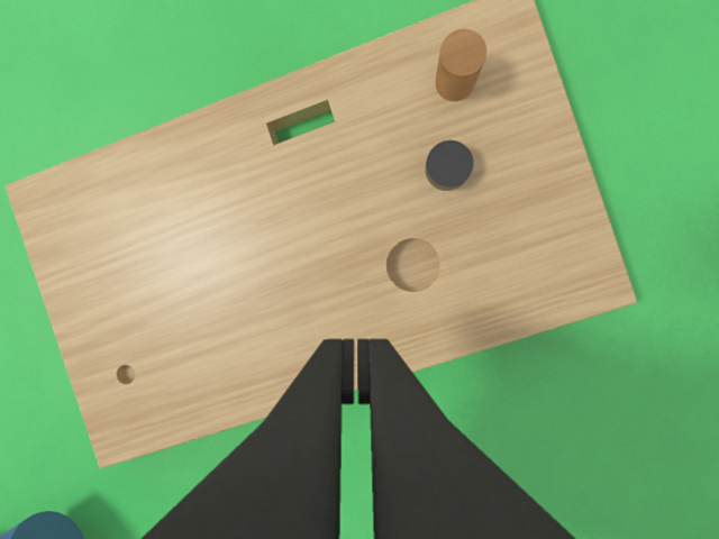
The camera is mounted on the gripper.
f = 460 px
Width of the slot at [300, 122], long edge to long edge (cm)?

approx. 0.8 centimeters

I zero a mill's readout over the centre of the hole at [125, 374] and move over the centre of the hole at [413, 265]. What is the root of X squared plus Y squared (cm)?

approx. 11.3 centimeters

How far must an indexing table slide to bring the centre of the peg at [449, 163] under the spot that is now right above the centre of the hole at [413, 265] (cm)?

approx. 3.5 centimeters

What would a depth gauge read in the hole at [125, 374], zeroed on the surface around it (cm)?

approx. 0.4 centimeters

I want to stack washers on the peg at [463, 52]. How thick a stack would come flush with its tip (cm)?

approx. 2.3 centimeters

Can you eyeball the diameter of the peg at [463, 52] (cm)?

approx. 1.3 centimeters

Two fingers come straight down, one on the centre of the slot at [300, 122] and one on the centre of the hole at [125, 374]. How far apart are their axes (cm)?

approx. 11.2 centimeters

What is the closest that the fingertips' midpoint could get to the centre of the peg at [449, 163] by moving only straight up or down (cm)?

approx. 5.5 centimeters

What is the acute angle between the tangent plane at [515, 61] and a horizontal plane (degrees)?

approx. 0 degrees

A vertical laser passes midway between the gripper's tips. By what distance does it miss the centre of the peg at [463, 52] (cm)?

approx. 8.2 centimeters

